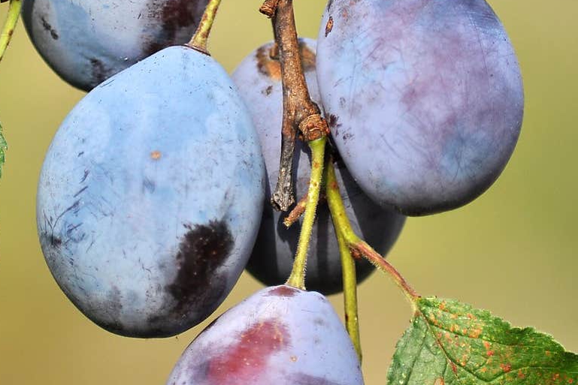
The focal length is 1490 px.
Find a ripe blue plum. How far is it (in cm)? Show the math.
Location: (152, 195)
Opposite edges: (121, 333), (186, 46)
Size in the image = √((186 − 121)² + (333 − 46)²) = 294 px
Physical size ≈ 4.5 cm
Depth = focal length × physical size ÷ size in the image = 1490 × 4.5 ÷ 294 = 22.8 cm
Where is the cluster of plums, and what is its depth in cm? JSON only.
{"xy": [219, 134], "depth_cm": 22.9}
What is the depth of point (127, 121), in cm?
22.7
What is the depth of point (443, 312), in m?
0.24
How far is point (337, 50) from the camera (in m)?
0.23
